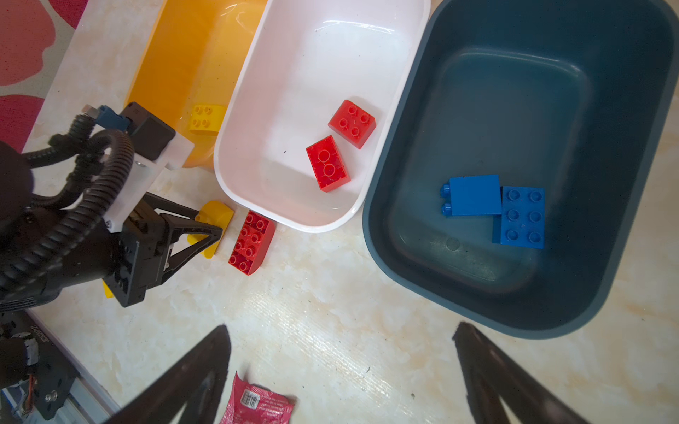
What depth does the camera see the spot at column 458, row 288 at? 21.5 cm, roughly.
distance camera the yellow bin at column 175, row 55 Looks like 31.9 cm.
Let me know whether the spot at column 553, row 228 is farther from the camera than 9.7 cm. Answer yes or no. Yes.
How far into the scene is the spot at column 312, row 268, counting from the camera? 27.0 cm, roughly.
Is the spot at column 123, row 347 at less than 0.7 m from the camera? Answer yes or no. Yes.
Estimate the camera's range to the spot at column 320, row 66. Looks like 29.4 cm.
